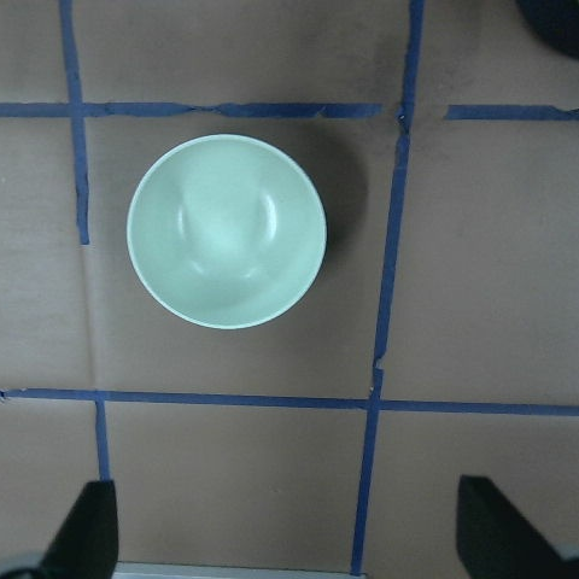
Query: Figure out whether the bowl located at x=228, y=220 lies left or right of the hand. Tell me briefly.
Result: The bowl located at x=228, y=220? left.
Query: What's the gripper-frame vertical offset between the gripper's line and the bowl located at x=228, y=220? Round it. Tell me briefly.
Result: Just 0.09 metres up.
Query: Is the bowl located at x=228, y=220 beyond where the jaws end up after a 0.2 metres advance along their pointing direction?
Result: Yep
